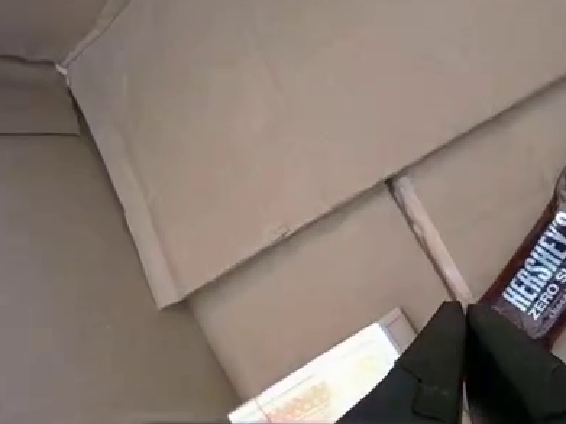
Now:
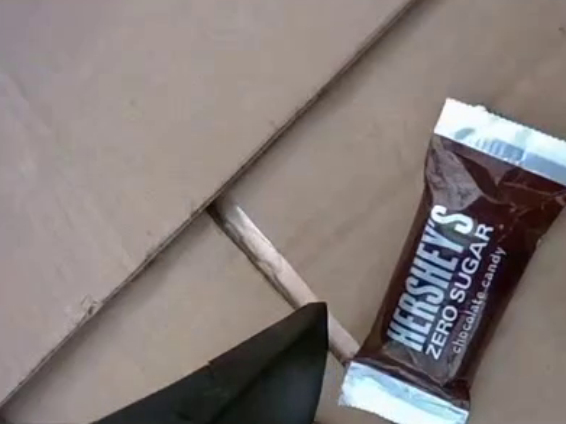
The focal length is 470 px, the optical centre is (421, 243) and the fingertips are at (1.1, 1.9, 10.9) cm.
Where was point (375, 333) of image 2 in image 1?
[492, 291]
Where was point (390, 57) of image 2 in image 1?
[553, 98]
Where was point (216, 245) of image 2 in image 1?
[385, 207]
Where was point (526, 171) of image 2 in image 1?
out of view
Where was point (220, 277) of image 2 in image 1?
[381, 230]
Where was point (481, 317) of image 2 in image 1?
out of view
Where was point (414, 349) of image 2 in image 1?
[520, 309]
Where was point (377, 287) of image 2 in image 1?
[500, 259]
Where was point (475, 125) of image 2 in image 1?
out of view
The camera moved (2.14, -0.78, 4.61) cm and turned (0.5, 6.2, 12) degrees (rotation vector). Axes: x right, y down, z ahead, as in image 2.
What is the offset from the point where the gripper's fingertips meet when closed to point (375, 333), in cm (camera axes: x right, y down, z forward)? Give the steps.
Match in image 1: (492, 291)
Lens distortion: small
Without the rotation = (492, 291) rotated by (-0.5, -6.2, -12) degrees = (450, 284)
Disparity in x = 450 - 375 = 75 px
Pixels from centre = 450 - 421 = 29 px
Depth = (focal length * move right - pixels from centre * move ahead) / disparity = (470 * 2.14 - 29 * 4.61) / 75 = (1005.8 - 133.69) / 75 = 872.11 / 75 = 11.6 cm
Right of the camera = (x - centre x) * depth / focal length = (375 - 421) * 11.6 / 470 = -1.1 cm
Down from the camera = (y - centre y) * depth / focal length = (333 - 243) * 11.6 / 470 = 2.2 cm
From the fingertips = (right, down, depth) - fingertips = (-1.1, 2.2, 11.6) - (1.1, 1.9, 10.9) = (-2.2, 0.3, 0.7) cm
Would the fingertips close on that exact spot? maybe
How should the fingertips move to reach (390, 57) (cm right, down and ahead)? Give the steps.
Match in image 1: (553, 98)
Lens distortion: small
Without the rotation = (553, 98) rotated by (-0.5, -6.2, -12) degrees = (468, 87)
Disparity in x = 468 - 390 = 78 px
Pixels from centre = 468 - 421 = 47 px
Depth = (focal length * move right - pixels from centre * move ahead) / disparity = (470 * 2.14 - 47 * 4.61) / 78 = (1005.8 - 216.67) / 78 = 789.13 / 78 = 10.1 cm
Right of the camera = (x - centre x) * depth / focal length = (390 - 421) * 10.1 / 470 = -0.7 cm
Down from the camera = (y - centre y) * depth / focal length = (57 - 243) * 10.1 / 470 = -4.0 cm
From the fingertips = (right, down, depth) - fingertips = (-0.7, -4.0, 10.1) - (1.1, 1.9, 10.9) = (-1.8, -5.9, -0.8) cm
Would the fingertips close on that exact spot? no
